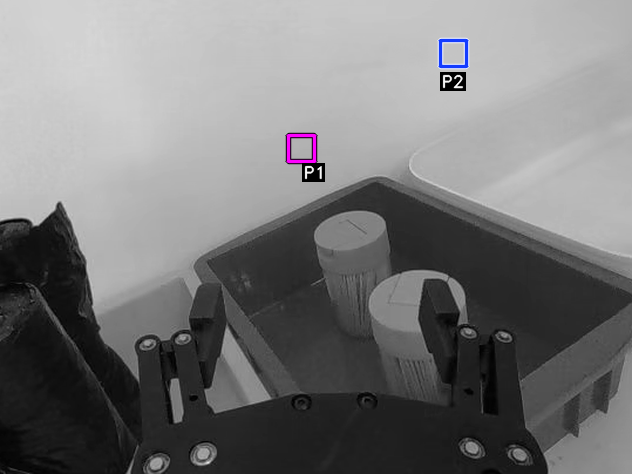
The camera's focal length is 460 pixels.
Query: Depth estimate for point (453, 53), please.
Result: The camera is 17.1 in from point (453, 53).
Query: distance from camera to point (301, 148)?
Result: Roughly 15.5 in.
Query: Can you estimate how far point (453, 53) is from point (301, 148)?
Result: 6.9 in
